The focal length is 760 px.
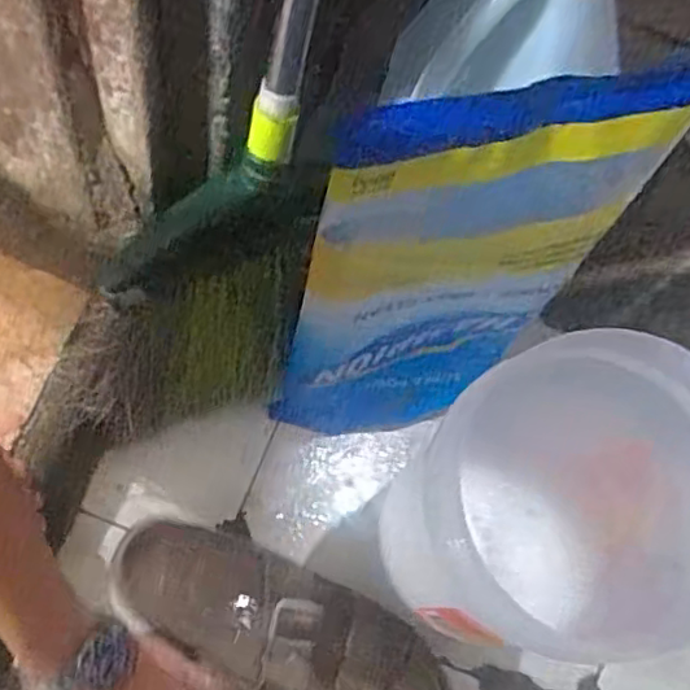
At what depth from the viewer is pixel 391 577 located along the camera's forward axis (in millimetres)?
567

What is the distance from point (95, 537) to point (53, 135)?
10.75 inches

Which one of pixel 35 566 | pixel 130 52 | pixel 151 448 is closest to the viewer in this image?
pixel 35 566

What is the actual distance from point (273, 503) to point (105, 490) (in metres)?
0.130

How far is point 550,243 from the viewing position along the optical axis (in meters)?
0.459

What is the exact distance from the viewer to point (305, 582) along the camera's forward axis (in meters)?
0.523

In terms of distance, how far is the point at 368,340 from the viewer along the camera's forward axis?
512 mm

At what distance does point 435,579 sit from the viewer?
55.9 centimetres

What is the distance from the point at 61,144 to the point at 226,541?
283mm

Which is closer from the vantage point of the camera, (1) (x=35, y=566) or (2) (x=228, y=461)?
(1) (x=35, y=566)

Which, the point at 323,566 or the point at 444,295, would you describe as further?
the point at 323,566

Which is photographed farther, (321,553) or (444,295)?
(321,553)

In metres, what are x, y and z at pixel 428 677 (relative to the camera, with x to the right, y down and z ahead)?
(0.059, 0.233, 0.507)

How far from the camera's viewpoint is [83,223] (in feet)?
1.879

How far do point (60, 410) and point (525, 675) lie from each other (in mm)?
396

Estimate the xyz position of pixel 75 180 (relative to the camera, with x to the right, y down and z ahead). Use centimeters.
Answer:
(-18.3, -10.7, 52.4)

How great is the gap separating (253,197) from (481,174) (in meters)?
0.137

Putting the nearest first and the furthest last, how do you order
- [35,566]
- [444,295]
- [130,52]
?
[35,566], [130,52], [444,295]

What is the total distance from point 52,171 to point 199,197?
0.385ft

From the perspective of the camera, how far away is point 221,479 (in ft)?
1.880

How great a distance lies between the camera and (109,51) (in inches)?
16.83

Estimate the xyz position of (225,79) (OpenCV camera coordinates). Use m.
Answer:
(-0.072, -0.142, 0.464)

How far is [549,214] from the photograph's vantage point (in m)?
0.441
